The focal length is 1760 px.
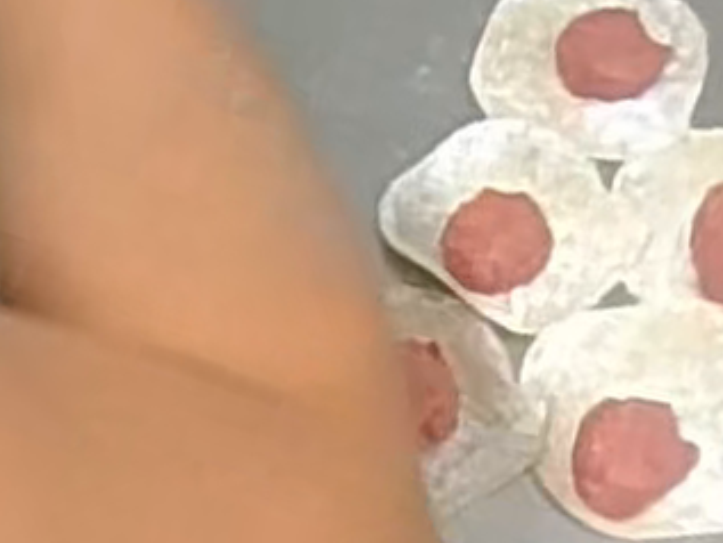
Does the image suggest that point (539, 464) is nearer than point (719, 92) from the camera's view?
Yes

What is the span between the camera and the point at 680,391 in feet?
1.861

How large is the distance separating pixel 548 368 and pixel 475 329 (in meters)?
0.027

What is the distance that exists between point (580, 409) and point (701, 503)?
0.048 meters

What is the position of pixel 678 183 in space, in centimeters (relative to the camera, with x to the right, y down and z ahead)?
(11.0, -3.0, 61.2)

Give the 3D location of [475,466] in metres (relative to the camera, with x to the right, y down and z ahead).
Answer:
(0.036, 0.061, 0.555)

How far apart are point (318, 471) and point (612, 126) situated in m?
0.364

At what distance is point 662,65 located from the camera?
632 mm

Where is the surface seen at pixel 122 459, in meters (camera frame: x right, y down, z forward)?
(-0.034, 0.027, 0.252)

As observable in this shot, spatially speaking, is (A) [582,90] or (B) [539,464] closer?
(B) [539,464]

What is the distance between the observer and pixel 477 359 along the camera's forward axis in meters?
0.573

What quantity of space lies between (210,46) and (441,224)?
0.285 metres

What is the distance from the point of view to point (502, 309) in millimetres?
585

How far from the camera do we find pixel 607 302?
1.937 feet

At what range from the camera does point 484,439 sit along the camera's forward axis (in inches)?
22.03

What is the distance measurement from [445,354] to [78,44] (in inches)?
10.47

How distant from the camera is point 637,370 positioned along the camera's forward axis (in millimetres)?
573

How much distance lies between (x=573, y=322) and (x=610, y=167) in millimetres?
64

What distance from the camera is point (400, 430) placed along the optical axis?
0.309m

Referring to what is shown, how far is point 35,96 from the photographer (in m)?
0.328
